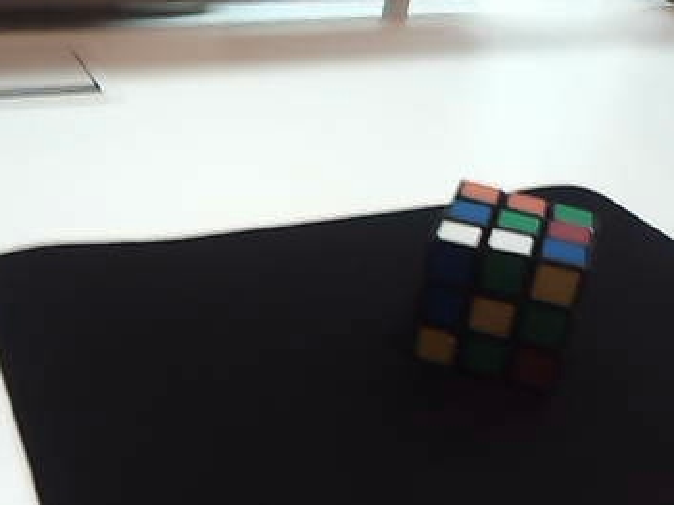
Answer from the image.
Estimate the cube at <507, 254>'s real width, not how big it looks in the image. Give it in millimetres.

56 millimetres

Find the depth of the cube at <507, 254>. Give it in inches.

13.1 inches

